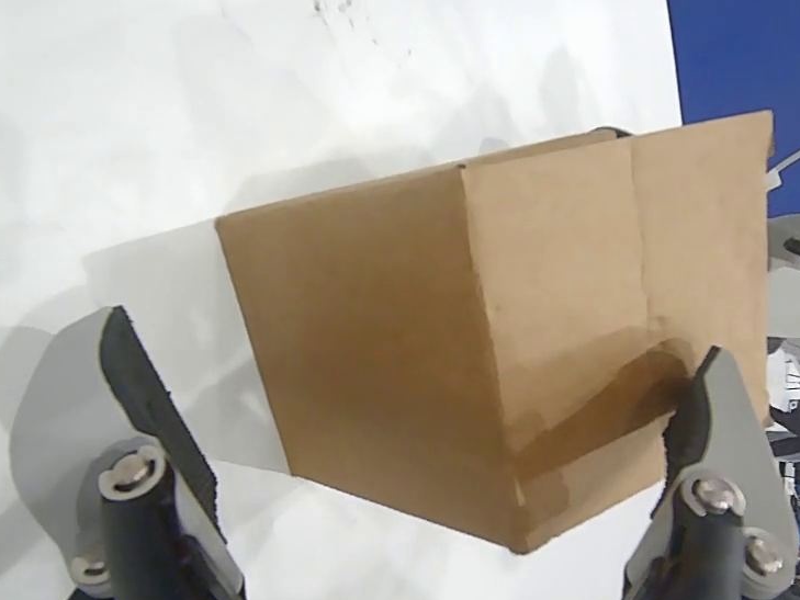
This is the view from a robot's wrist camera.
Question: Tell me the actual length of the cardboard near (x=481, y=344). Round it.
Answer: 14 cm

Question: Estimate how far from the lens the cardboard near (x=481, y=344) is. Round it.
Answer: 9 cm

